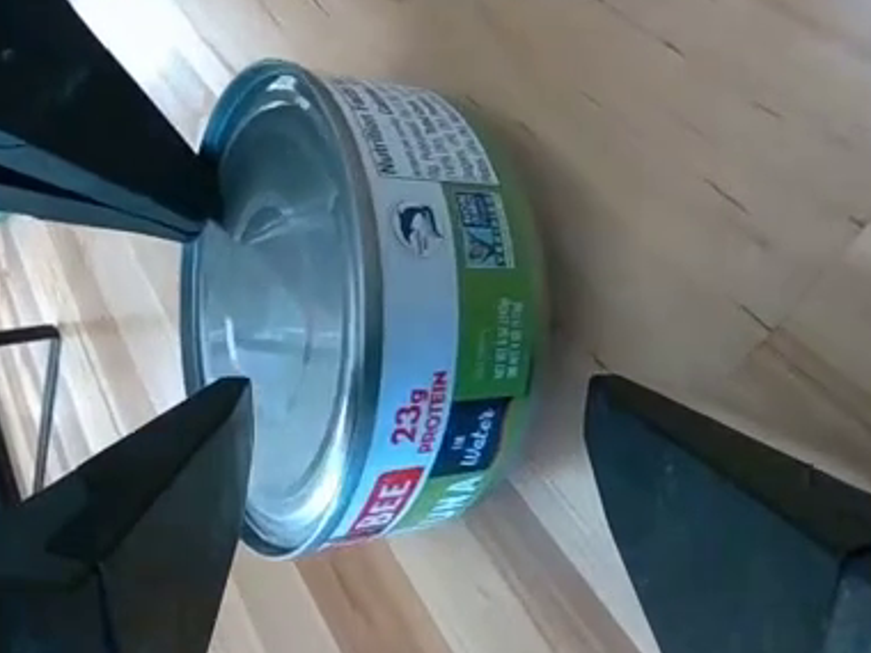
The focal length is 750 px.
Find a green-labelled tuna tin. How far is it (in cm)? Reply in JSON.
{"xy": [363, 276], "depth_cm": 10.5}
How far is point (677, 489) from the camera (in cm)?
8.2
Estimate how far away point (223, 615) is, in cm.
25.4
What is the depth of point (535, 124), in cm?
12.4
